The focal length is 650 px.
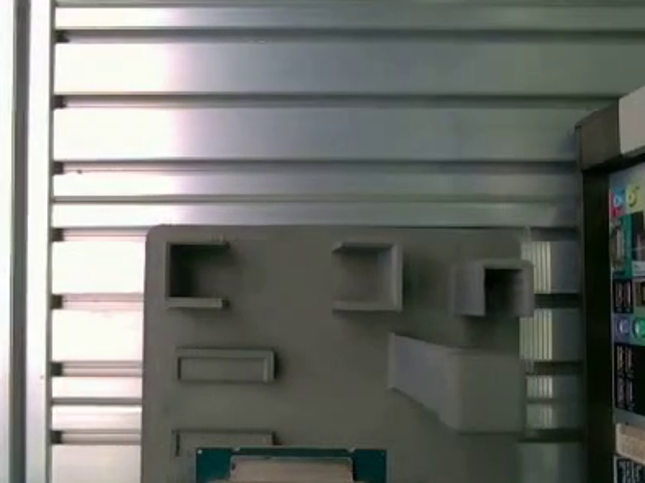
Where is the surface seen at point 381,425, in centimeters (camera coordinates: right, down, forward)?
(3.4, 10.6, 37.4)

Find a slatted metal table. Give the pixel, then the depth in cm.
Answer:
[301,39], 39.4 cm

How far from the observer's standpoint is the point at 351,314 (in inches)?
14.88

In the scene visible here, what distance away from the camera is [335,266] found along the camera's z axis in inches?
14.93

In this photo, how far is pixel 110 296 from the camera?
1.219 feet

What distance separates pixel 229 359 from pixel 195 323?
0.100ft

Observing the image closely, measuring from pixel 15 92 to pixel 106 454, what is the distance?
222mm

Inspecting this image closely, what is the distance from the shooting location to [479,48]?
1.328 feet

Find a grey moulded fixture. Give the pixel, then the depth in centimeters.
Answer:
(301,335), 37.4 centimeters

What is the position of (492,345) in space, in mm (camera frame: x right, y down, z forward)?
(98, 61, 386)

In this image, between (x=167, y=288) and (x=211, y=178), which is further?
(x=211, y=178)

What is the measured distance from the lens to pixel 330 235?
381 millimetres

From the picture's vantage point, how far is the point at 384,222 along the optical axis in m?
0.39

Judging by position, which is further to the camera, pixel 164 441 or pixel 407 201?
pixel 407 201

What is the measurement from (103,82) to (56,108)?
3.3 cm

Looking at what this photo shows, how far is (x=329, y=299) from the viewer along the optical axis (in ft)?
1.24

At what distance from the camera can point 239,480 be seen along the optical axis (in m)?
0.15

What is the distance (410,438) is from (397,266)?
0.347 ft

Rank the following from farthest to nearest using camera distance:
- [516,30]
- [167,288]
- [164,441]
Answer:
[516,30], [164,441], [167,288]
